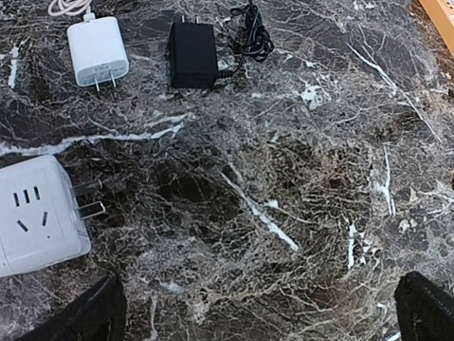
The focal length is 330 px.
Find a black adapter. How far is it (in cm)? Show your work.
Location: (192, 50)
Edges: (169, 57), (215, 53)
Span in pixels = sqrt((215 - 169)^2 + (57 - 53)^2) = 46 px
Actual span ≈ 3.6 cm
Depth = focal length * actual span / span in pixels = 330 * 3.6 / 46 = 25.8 cm
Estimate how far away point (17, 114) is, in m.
0.198
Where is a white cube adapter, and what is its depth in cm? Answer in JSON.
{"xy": [28, 215], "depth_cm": 13.5}
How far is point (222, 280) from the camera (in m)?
0.214
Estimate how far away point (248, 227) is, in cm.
23.6
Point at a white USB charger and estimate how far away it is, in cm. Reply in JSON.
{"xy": [99, 60], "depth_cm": 21.1}
